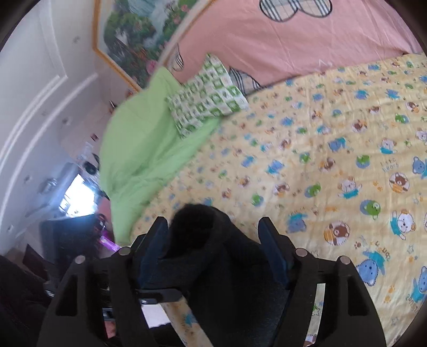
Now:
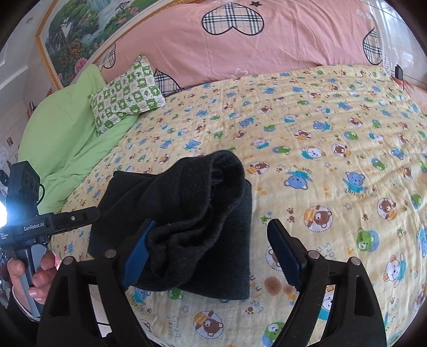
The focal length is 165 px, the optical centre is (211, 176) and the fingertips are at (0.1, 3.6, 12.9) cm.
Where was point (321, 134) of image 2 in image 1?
[420, 184]
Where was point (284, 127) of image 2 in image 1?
[380, 164]
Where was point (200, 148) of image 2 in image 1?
[283, 174]
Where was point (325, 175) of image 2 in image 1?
[401, 267]
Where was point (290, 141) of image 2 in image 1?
[384, 192]
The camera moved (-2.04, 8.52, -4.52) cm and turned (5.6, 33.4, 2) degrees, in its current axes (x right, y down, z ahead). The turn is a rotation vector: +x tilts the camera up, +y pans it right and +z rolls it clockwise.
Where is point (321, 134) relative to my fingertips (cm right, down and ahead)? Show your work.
Same point in image 1: (420, 184)
Lens distortion: too large to triangulate
Estimated depth ≈ 22.2 cm
Right of the camera ≈ 18.2 cm
Down from the camera ≈ -7.0 cm
Offset = (right, down, depth) - fingertips = (18.2, -7.0, 22.2) - (0.1, 3.6, 12.9) = (18.1, -10.6, 9.3) cm
Would closing now pinch that exact spot? no
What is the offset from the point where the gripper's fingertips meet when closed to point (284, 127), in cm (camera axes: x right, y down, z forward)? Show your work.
Same point in image 1: (380, 164)
Lens distortion: significant, but it mostly cancels in the depth
Without the rotation = (380, 164) rotated by (-5.6, -33.4, -2) degrees = (247, 179)
Parallax in y = 179 - 127 = 52 px
Pixels from centre = 179 - 176 = 3 px
Depth = (focal length · move down - pixels from centre · move ahead) / parallax = (165 · 8.52 - 3 · (-4.52)) / 52 = (1405.8 - (-13.56)) / 52 = 1419.36 / 52 = 27.3 cm
Right of the camera ≈ 13.4 cm
Down from the camera ≈ -8.9 cm
Offset = (right, down, depth) - fingertips = (13.4, -8.9, 27.3) - (0.1, 3.6, 12.9) = (13.3, -12.5, 14.4) cm
Would closing now pinch that exact spot? no
